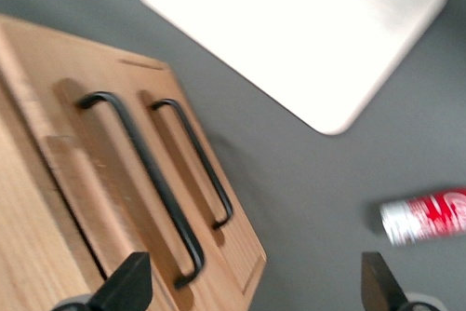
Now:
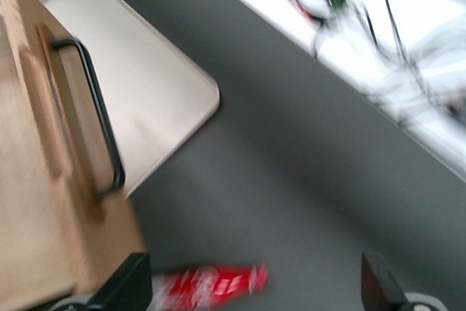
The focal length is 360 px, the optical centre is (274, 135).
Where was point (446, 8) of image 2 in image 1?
out of view
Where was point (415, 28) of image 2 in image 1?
out of view
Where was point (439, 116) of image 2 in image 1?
out of view
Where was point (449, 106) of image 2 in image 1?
out of view
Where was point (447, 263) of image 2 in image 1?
out of view
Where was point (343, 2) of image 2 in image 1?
out of view
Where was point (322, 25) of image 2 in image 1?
out of view
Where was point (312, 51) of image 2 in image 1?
out of view
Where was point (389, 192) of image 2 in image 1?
out of view
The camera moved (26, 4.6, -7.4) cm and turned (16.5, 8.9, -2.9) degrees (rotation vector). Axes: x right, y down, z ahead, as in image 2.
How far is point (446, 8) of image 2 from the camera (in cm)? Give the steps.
Same point in image 1: out of view, so can't triangulate
Estimated depth ≈ 64.6 cm
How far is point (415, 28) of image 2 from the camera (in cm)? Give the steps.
Same point in image 1: out of view, so can't triangulate
Estimated depth ≈ 63.9 cm
